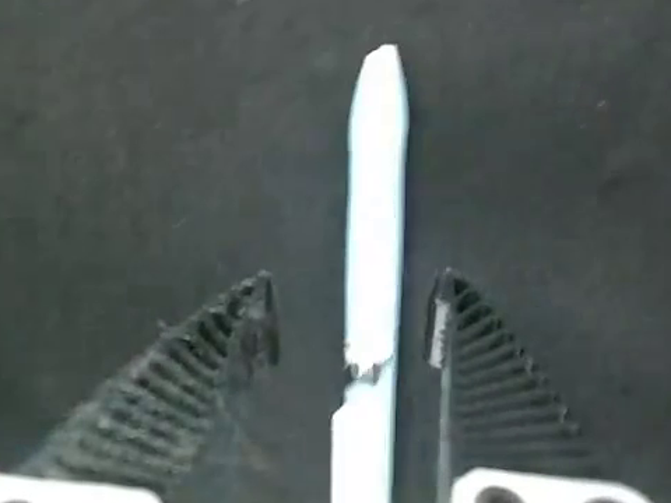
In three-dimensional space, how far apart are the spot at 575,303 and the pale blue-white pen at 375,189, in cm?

Roughly 6.2 centimetres.

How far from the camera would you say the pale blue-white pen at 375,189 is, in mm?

About 157 millimetres from the camera.

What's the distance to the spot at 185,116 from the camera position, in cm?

It's 16.0 centimetres away.

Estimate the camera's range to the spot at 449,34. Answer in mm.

Estimated at 151 millimetres.

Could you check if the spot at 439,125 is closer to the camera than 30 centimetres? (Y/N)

Y

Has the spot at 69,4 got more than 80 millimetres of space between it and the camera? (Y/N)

Y

